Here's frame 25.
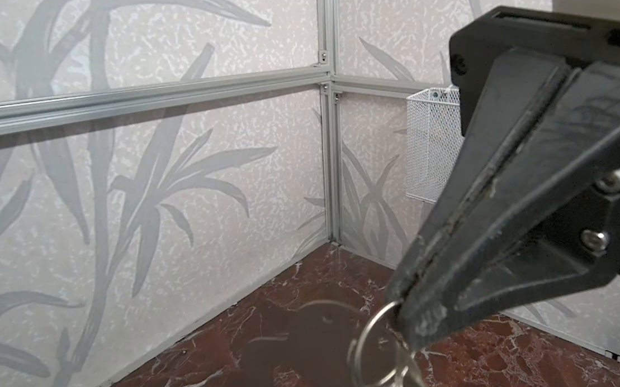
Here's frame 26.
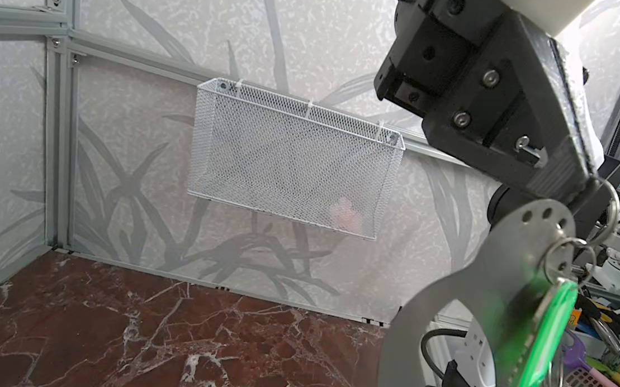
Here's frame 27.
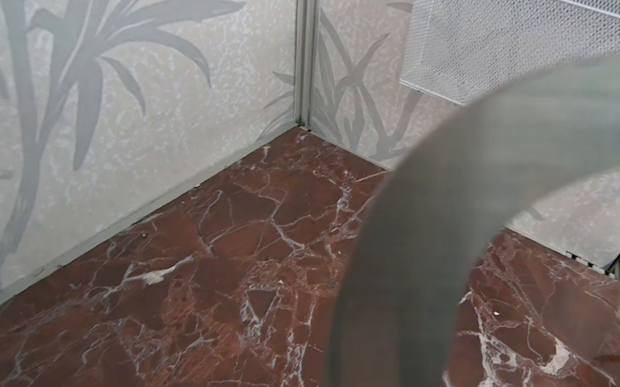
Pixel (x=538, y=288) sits 553 millimetres from the camera.
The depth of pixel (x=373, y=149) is 865 millimetres.
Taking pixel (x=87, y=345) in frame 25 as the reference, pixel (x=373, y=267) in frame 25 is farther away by 201 millimetres.
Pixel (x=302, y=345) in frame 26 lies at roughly 695 millimetres from the camera.
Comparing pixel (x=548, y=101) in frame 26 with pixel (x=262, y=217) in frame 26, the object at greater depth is pixel (x=262, y=217) in frame 26.
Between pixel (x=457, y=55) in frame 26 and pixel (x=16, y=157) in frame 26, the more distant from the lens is pixel (x=16, y=157) in frame 26.
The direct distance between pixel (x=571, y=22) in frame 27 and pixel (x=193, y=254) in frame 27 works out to 635 millimetres.
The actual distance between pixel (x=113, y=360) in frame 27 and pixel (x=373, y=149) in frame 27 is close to 605 millimetres.
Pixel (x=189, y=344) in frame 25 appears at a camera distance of 687 millimetres.
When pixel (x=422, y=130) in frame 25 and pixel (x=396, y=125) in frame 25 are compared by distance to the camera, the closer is pixel (x=422, y=130) in frame 25.
